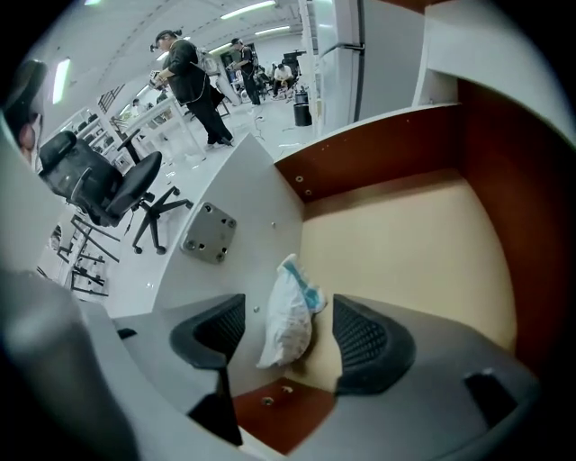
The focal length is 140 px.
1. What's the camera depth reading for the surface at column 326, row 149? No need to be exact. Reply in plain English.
The surface at column 326, row 149 is at a depth of 159 millimeters.
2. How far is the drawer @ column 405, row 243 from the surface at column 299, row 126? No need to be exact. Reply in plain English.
The distance of the drawer @ column 405, row 243 from the surface at column 299, row 126 is about 1803 millimeters.
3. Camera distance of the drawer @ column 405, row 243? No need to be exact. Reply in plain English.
The drawer @ column 405, row 243 lies at roughly 130 millimeters from the camera.
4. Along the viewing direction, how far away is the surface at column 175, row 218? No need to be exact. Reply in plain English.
The distance between the lens and the surface at column 175, row 218 is 1040 millimeters.
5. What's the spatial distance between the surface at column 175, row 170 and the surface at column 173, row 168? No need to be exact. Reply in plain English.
The estimated distance from the surface at column 173, row 168 to the surface at column 175, row 170 is 146 millimeters.
